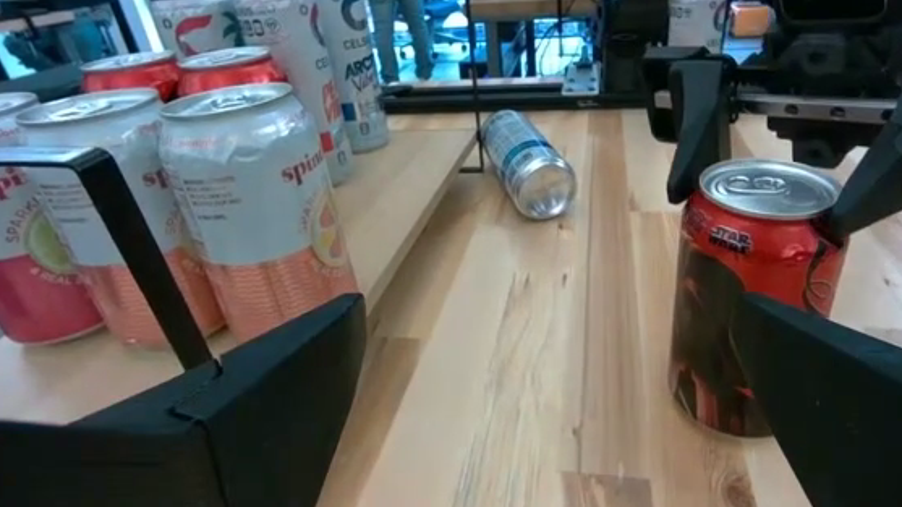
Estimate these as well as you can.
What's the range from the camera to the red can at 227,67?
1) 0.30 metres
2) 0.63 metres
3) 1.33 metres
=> 1
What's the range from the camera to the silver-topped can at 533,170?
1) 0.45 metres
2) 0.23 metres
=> 1
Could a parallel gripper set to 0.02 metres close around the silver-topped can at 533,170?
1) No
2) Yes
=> 1
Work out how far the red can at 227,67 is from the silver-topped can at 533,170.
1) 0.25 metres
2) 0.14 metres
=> 1
